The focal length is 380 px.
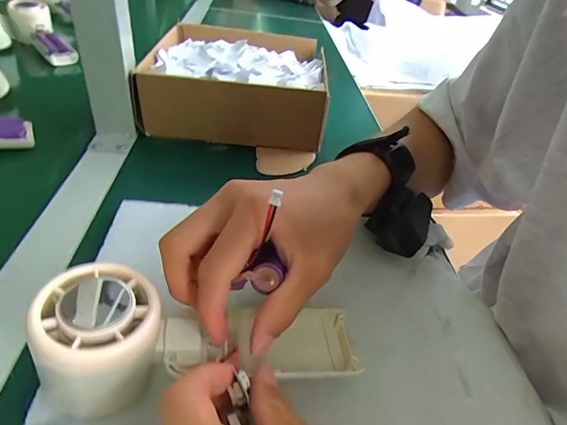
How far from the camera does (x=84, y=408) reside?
190 mm

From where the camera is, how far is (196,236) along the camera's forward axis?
0.648 feet

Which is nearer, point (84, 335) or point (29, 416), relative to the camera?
point (84, 335)

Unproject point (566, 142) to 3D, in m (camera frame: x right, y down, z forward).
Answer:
(0.155, -0.039, 0.210)

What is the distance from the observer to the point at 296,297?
0.204m

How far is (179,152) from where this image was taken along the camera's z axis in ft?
1.330

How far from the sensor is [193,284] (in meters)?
0.201

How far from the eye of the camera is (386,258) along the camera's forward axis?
0.301m

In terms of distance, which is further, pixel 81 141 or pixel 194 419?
pixel 81 141

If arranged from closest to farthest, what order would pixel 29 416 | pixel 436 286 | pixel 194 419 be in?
pixel 194 419
pixel 29 416
pixel 436 286

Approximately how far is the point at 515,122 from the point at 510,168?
3.2 cm

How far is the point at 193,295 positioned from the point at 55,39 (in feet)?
1.895

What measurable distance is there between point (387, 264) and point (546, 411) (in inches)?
5.03

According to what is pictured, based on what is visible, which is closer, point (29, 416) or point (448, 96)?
point (29, 416)

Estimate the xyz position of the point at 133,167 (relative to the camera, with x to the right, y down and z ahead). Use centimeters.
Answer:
(-14.8, -4.5, 38.0)

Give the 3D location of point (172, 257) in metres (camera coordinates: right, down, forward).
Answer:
(-0.058, 0.023, 0.199)

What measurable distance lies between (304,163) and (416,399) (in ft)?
0.854

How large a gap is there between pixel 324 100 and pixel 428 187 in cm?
13.9

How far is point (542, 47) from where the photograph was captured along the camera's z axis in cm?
23.7

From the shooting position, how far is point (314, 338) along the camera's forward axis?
233 mm

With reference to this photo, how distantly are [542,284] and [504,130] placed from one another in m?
0.108

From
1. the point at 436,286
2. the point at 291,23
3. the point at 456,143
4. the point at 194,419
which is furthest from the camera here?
the point at 291,23

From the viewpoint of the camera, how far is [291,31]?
1.050 metres
